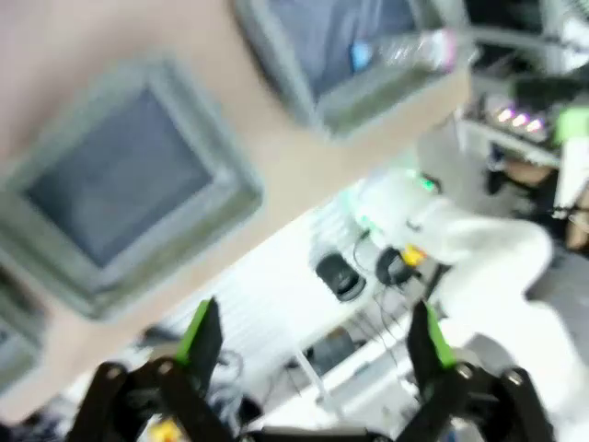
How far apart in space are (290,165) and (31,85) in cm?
37.3

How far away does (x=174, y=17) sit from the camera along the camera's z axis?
1.045 feet

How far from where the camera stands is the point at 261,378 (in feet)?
3.097

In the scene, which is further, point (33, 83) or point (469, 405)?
point (33, 83)

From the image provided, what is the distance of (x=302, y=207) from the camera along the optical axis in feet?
1.800

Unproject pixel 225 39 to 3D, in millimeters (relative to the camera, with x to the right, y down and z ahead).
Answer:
(-77, -233, 363)

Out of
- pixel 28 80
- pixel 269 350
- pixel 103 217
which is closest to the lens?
pixel 28 80

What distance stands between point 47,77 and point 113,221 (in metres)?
0.196

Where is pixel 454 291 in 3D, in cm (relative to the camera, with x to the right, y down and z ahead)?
(26.9, 10.2, 49.1)

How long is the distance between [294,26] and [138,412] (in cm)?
45.1

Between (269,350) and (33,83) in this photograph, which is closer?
(33,83)

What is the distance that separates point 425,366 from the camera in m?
0.107

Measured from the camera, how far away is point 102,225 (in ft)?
1.236

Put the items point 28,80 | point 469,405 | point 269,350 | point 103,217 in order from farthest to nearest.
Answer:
point 269,350
point 103,217
point 28,80
point 469,405

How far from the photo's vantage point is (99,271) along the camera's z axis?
1.301 feet

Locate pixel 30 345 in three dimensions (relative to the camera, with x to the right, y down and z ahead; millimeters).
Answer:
(-354, 161, 342)

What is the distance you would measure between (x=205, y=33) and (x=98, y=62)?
132 millimetres

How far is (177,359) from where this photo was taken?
0.104 metres

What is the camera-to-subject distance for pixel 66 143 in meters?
0.311

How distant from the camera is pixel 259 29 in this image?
1.095 feet

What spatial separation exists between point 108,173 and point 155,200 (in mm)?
72

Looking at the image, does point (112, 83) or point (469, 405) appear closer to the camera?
point (469, 405)

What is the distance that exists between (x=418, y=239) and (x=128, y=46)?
0.555 meters
